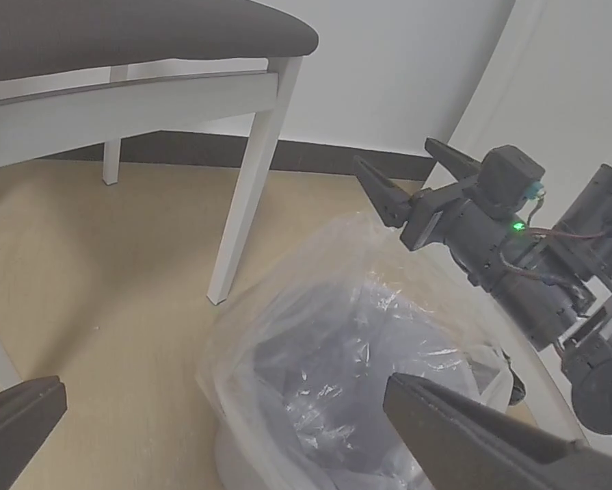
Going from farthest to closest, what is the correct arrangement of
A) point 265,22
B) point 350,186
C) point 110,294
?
1. point 350,186
2. point 110,294
3. point 265,22

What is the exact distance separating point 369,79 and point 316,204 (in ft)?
1.132

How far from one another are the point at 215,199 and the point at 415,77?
0.626 metres

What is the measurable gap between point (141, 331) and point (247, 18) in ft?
1.454

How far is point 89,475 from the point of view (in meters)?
0.325

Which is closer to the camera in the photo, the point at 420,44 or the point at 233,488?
the point at 233,488

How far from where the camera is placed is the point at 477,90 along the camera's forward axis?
28.21 inches

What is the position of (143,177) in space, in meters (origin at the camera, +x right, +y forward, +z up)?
(-0.365, 0.729, 0.151)

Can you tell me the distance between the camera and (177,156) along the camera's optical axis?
0.792 m

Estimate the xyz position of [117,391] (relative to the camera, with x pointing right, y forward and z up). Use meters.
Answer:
(-0.239, 0.410, -0.202)

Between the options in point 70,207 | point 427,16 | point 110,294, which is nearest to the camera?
point 110,294

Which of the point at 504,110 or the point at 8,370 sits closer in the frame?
the point at 8,370

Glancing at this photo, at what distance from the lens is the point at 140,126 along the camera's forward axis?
0.236 m

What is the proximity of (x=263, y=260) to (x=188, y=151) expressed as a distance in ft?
1.108

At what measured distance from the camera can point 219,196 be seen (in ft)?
2.548

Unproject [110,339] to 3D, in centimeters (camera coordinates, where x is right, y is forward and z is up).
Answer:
(-27.6, 45.4, -14.4)

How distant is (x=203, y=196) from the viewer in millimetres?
756

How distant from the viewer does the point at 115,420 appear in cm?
38.3

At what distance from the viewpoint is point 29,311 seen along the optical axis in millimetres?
421

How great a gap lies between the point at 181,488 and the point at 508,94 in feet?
2.830

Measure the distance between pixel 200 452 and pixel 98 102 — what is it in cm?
41.7

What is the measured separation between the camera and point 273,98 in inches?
13.61

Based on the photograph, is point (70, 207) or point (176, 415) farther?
point (70, 207)
